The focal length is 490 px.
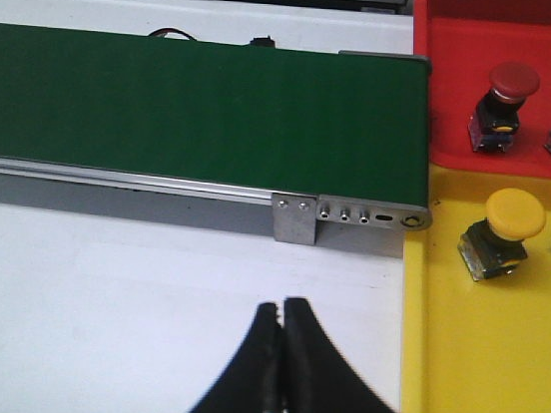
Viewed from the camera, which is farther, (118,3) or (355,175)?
(118,3)

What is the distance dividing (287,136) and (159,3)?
1.031ft

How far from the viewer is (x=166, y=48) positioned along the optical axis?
1.421 feet

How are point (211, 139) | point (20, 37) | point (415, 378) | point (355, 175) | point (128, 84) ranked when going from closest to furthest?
point (415, 378)
point (355, 175)
point (211, 139)
point (128, 84)
point (20, 37)

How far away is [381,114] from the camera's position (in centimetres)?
38.4

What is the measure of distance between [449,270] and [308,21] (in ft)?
1.073

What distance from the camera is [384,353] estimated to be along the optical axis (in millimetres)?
354

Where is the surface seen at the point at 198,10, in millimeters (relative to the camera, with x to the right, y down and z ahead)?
(-90, -228, 574)

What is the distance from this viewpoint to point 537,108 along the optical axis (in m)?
0.470

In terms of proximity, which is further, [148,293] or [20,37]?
[20,37]

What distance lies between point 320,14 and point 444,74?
16.0 cm

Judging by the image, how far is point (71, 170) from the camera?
36.9cm

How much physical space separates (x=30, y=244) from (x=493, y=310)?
372 mm

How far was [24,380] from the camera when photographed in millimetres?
354

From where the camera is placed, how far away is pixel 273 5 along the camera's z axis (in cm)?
57.6

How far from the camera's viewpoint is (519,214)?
1.052ft

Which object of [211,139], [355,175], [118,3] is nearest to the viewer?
[355,175]

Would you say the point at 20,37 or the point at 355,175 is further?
the point at 20,37

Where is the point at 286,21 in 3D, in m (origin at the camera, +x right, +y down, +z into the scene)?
(0.013, -0.210, 0.559)

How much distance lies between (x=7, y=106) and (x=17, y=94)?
0.014m

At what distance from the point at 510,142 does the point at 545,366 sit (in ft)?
0.609

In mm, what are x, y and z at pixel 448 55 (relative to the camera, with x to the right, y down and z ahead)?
(181, -158, 515)

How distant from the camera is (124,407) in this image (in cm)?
34.1
